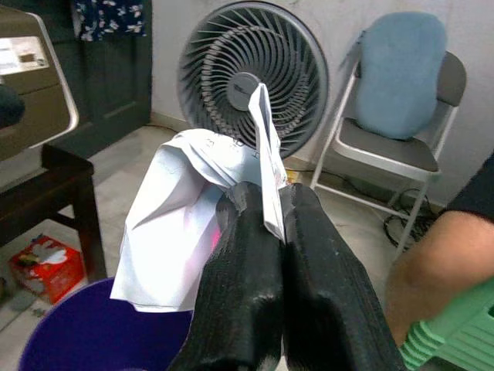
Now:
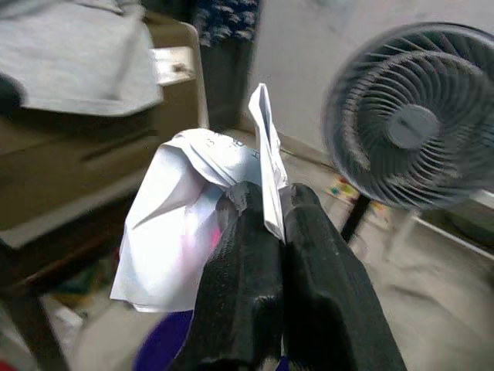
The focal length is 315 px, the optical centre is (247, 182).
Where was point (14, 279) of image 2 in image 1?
out of view
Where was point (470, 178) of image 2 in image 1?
[295, 128]
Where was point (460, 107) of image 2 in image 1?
[275, 69]
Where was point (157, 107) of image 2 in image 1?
[3, 95]
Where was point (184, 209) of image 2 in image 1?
moved
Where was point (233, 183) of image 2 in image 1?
moved
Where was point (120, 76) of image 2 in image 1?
out of view
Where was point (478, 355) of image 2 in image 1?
hidden
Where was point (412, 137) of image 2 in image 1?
[246, 99]
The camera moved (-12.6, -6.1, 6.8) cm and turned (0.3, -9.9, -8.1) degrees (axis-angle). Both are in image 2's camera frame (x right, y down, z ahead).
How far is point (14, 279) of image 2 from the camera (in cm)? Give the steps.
In image 1: out of view, so can't triangulate
Depth by eye ≈ 39.6 cm
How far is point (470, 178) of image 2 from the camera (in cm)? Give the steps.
In image 1: (295, 128)
Lens distortion: small
With the camera's turn undone = (295, 128) rotated by (-0.3, 9.9, 8.1) degrees = (360, 139)
Parallax in x = 360 − 470 = -110 px
Pixels from centre = 360 − 247 = 113 px
Depth = (focal length × move right − pixels from centre × move ahead) / parallax = (315 × (-12.6) − 113 × 6.8) / (-110) = (-3969 − 768.4) / (-110) = -4737.4 / (-110) = 43.1 cm
